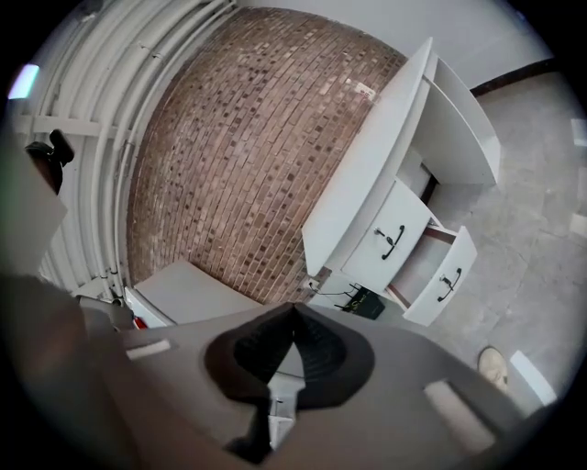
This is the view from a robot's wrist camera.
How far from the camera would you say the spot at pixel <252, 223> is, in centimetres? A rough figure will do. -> About 99 cm from the camera.
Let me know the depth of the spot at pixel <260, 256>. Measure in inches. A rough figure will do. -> I'd estimate 42 in.
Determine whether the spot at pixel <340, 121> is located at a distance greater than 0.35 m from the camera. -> Yes.
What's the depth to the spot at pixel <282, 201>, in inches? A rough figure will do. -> That's 37 in.
